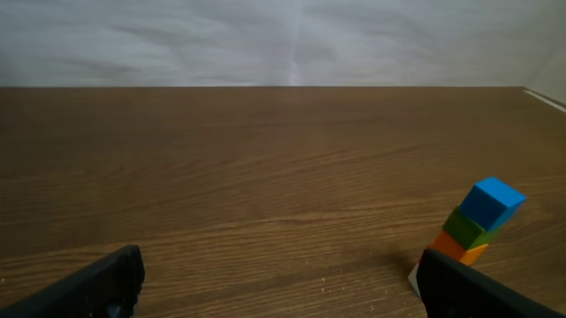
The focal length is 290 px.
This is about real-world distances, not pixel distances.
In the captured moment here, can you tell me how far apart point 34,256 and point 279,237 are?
0.232 m

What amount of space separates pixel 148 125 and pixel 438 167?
476 mm

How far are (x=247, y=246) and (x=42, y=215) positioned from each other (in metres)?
0.219

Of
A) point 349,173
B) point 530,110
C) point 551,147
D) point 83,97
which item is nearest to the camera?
point 349,173

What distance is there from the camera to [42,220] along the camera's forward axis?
0.294 m

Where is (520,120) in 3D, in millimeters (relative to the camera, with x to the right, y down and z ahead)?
(580, -93, 676)

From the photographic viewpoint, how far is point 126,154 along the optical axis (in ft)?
1.308

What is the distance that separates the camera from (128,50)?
1.739ft

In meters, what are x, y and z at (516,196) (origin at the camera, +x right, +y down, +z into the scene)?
(0.179, 0.028, 0.212)

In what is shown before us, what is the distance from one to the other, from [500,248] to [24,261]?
499 mm

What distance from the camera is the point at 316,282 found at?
0.903 feet

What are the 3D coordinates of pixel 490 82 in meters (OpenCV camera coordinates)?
(0.642, -0.232, 0.854)

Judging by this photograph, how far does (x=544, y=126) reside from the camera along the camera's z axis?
2.157ft

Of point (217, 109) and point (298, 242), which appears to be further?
point (217, 109)

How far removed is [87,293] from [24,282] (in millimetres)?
248

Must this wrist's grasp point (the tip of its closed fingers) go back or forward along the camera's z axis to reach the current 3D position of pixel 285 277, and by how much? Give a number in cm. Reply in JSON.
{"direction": "forward", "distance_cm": 17.8}

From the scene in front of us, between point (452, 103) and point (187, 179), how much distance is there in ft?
2.193

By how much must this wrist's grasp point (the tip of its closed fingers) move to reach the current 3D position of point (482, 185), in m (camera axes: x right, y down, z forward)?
(0.160, -0.016, 0.125)

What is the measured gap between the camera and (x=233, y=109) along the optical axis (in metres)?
0.540

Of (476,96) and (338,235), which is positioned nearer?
(338,235)

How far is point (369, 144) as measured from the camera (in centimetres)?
49.8

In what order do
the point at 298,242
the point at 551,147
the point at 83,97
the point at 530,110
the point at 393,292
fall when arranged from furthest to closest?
the point at 530,110, the point at 551,147, the point at 83,97, the point at 298,242, the point at 393,292

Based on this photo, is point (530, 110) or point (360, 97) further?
point (530, 110)

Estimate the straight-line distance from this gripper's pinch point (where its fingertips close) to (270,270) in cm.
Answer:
19.7

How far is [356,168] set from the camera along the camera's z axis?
0.436 meters

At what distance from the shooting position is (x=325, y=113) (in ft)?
1.889

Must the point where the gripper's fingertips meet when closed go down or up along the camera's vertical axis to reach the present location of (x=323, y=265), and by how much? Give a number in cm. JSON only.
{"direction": "down", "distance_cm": 7.2}
